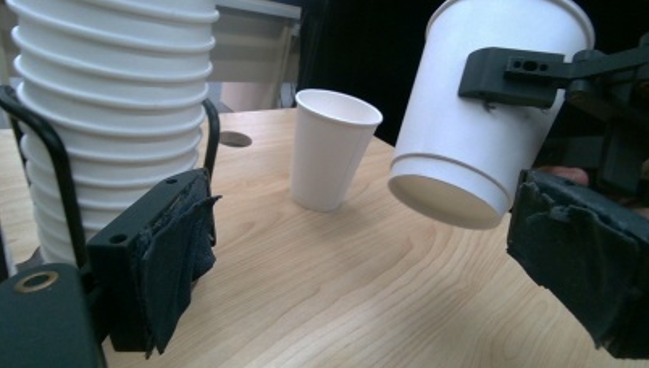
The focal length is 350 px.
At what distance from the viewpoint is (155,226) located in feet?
0.233

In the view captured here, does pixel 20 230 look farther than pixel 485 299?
No

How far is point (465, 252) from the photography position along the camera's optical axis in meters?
0.376

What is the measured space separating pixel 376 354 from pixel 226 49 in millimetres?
1732

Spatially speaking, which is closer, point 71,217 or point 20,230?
point 71,217

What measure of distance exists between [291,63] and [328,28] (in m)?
0.500

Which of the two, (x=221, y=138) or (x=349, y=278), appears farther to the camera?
(x=221, y=138)

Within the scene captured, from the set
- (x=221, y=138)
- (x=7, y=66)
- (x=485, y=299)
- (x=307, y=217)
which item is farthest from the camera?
(x=7, y=66)

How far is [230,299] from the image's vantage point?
25.3 centimetres

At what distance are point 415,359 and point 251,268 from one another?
0.140 meters

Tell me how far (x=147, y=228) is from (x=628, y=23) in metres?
1.252

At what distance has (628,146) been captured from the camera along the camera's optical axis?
0.137 meters

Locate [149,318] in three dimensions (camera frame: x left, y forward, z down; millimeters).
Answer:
(34, 68, 26)

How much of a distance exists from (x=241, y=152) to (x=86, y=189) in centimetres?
28.4

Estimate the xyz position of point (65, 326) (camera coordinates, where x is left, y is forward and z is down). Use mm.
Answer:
(38, 52, 21)

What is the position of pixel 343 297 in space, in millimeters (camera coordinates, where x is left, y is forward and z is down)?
(-15, 279, 90)

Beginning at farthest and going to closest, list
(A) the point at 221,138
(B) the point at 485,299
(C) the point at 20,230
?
(A) the point at 221,138
(B) the point at 485,299
(C) the point at 20,230

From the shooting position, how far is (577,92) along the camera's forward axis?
135 millimetres

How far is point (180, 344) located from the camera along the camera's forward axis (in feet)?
0.705

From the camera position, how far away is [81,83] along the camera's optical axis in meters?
0.147

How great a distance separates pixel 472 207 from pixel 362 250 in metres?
0.180

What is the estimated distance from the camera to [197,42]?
16.8cm

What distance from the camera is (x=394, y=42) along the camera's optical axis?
1306 millimetres
